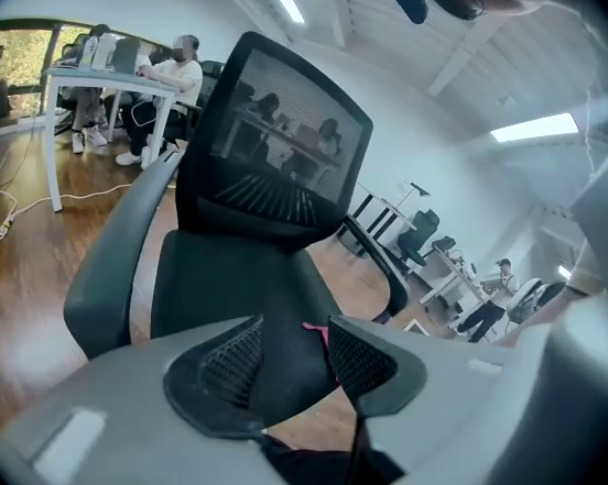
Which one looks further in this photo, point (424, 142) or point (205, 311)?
point (424, 142)

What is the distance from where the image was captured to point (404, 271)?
2.720 metres

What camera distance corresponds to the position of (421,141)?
208.3 cm

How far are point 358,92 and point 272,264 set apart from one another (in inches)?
121.76

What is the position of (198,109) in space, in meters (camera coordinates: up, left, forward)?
(1.047, 0.809, 0.936)

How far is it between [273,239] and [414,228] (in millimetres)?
1945

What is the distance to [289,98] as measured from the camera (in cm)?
32.9

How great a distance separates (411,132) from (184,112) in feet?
9.728

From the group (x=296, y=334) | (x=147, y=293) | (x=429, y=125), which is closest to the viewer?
(x=296, y=334)

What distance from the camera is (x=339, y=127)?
0.426 metres

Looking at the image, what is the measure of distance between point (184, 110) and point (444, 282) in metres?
3.735

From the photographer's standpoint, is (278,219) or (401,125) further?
(401,125)

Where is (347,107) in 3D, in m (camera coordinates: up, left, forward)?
(0.411, -0.138, 0.414)

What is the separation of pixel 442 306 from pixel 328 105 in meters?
4.024

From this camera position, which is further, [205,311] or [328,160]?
[328,160]

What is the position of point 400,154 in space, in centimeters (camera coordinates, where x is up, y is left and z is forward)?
(139.3, -155.3, 227.6)

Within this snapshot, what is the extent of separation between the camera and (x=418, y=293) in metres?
2.436

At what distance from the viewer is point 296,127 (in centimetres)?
36.8

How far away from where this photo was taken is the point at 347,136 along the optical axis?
0.447 metres

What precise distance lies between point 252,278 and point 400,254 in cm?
302.5

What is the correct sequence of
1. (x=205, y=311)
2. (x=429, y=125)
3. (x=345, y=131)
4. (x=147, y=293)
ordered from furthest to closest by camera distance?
(x=429, y=125), (x=147, y=293), (x=345, y=131), (x=205, y=311)

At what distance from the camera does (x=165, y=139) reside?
1051mm

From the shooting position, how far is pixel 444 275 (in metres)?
2.729
